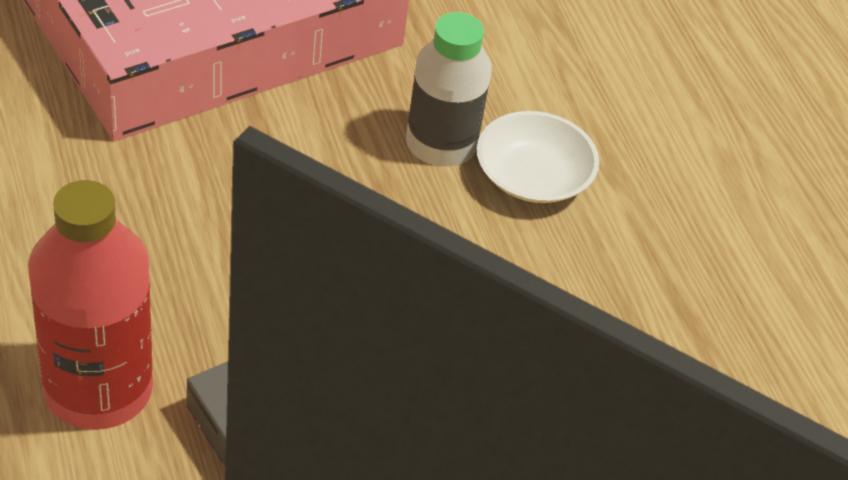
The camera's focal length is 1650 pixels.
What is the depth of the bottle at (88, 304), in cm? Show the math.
Real size: about 5.9 cm
Endpoints: (33, 307), (149, 302)
Size in pixels = sqrt((149 - 33)^2 + (307 - 302)^2) = 116 px
Distance from the camera = focal length * real size / size in pixels = 1650 * 5.9 / 116 = 83.9 cm
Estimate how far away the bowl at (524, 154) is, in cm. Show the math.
Real size: about 7.8 cm
Endpoints: (477, 147), (597, 167)
Size in pixels = sqrt((597 - 477)^2 + (167 - 147)^2) = 122 px
Distance from the camera = focal length * real size / size in pixels = 1650 * 7.8 / 122 = 105.5 cm
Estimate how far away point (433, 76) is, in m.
1.019
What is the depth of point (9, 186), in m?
1.020
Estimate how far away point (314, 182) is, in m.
0.451
